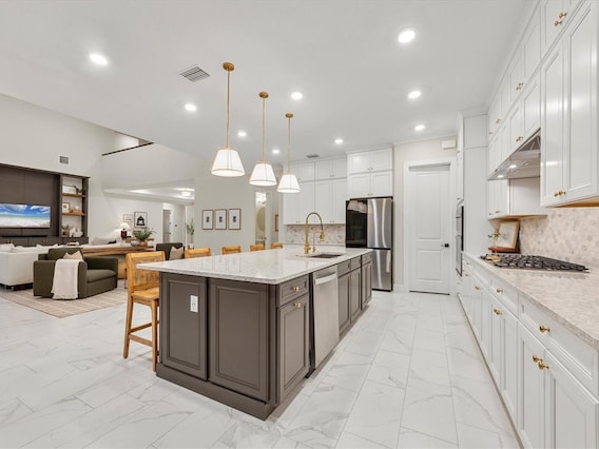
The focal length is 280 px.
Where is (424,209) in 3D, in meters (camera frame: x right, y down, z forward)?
(2.32, -0.28, 5.20)

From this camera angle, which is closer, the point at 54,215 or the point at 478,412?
the point at 478,412

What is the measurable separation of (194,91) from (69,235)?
907 cm

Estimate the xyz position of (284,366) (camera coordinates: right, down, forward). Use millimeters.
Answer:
(-103, 948, 1850)

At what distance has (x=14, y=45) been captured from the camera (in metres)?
2.46

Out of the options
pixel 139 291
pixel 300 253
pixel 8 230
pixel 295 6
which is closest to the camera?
pixel 295 6

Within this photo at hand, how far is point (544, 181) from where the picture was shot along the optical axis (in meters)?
1.92

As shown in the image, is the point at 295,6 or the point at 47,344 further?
the point at 47,344

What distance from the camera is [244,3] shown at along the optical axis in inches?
81.1

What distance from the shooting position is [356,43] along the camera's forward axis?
8.24 feet

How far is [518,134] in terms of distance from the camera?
2.46 metres

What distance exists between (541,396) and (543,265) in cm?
123

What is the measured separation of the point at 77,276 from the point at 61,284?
259 millimetres

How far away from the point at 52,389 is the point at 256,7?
328cm

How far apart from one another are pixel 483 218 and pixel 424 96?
5.98 feet

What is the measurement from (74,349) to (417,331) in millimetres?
3714

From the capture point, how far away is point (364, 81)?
3.17 m

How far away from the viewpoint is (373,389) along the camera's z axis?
2144 millimetres

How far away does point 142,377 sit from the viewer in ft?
7.36

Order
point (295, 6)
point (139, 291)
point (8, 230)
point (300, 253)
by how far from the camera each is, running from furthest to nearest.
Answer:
point (8, 230)
point (300, 253)
point (139, 291)
point (295, 6)

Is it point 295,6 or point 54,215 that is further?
point 54,215

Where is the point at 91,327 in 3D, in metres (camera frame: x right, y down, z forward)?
(-2.56, 1.26, 3.37)

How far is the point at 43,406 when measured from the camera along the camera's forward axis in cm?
187
